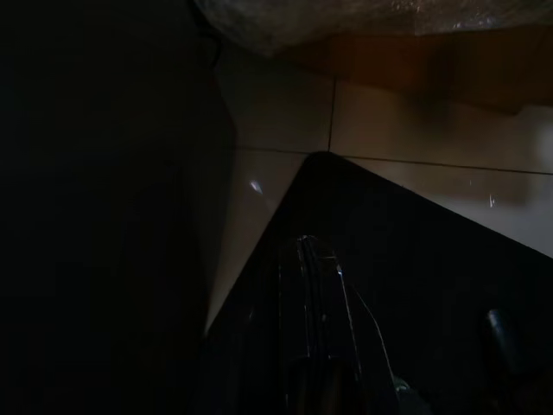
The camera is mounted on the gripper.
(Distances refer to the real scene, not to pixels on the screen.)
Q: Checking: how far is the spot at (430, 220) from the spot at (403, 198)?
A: 6.4 centimeters
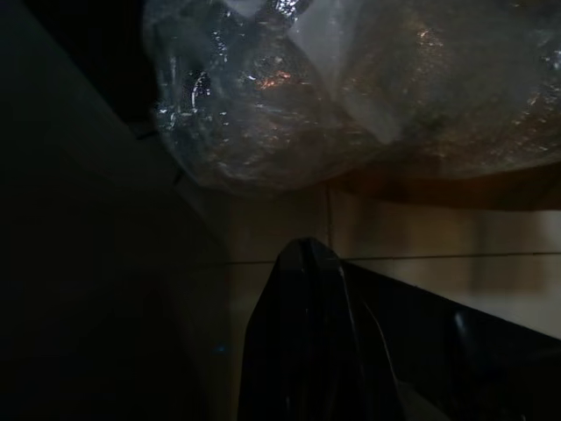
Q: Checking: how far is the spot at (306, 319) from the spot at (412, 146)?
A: 28.9 centimeters
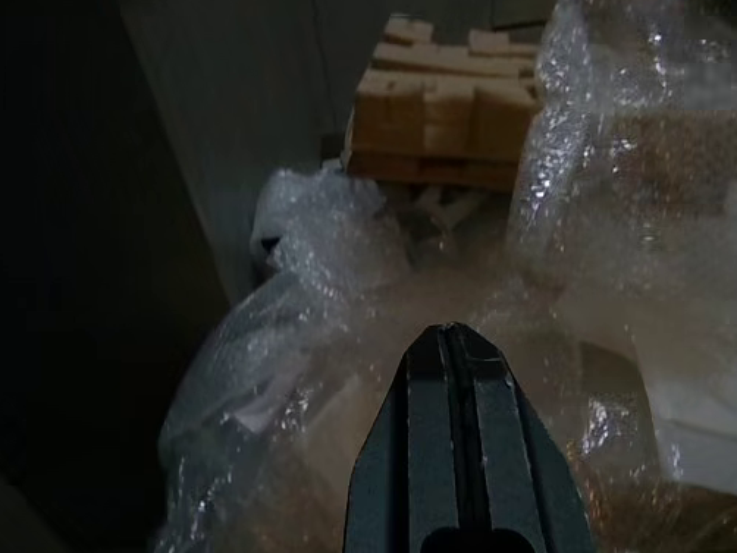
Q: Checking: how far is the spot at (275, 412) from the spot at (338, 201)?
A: 19.9 centimeters
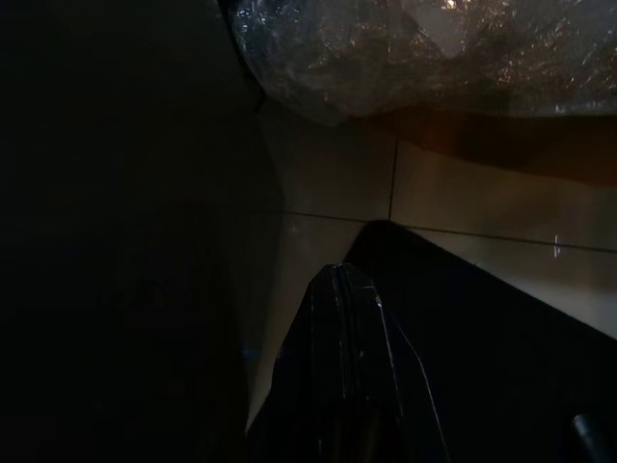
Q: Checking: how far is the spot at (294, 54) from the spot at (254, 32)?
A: 4.6 centimeters
